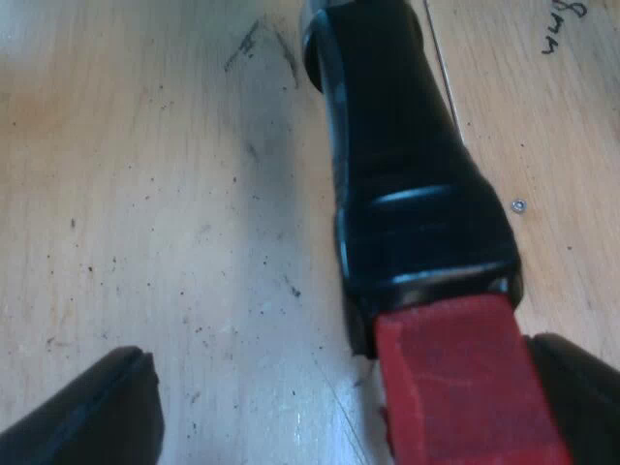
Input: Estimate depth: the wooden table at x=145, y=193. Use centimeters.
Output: Around 26.6 centimeters.
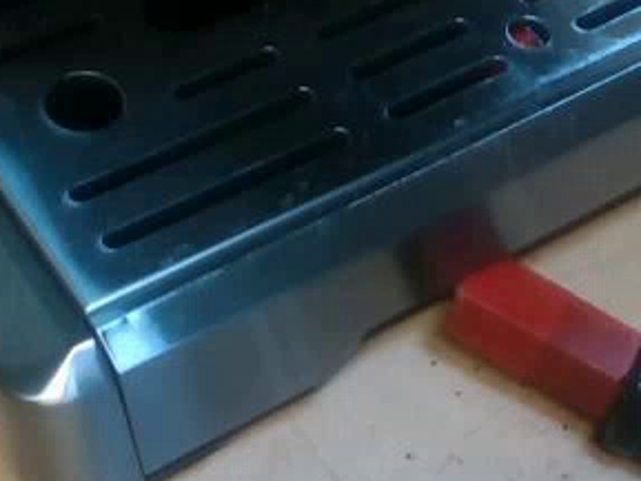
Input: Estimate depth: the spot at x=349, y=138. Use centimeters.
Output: Around 32.8 centimeters.
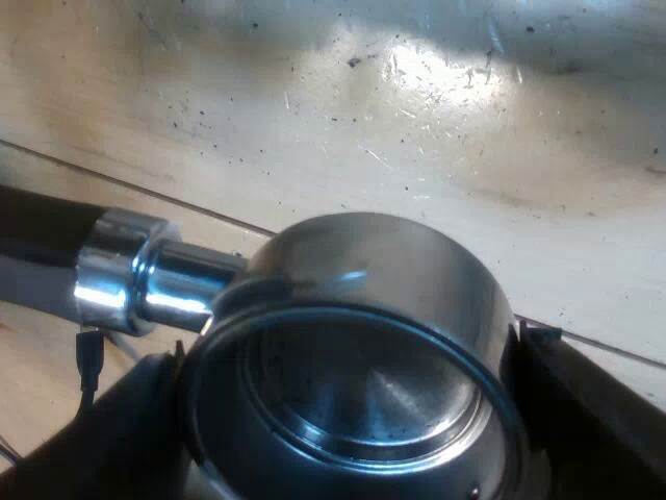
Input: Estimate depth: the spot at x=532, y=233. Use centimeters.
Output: Around 22.5 centimeters.
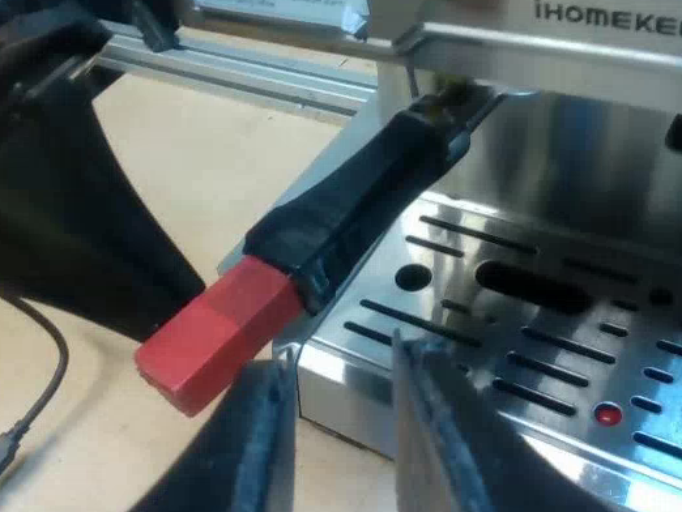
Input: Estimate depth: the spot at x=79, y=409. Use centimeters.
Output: Around 47.2 centimeters.
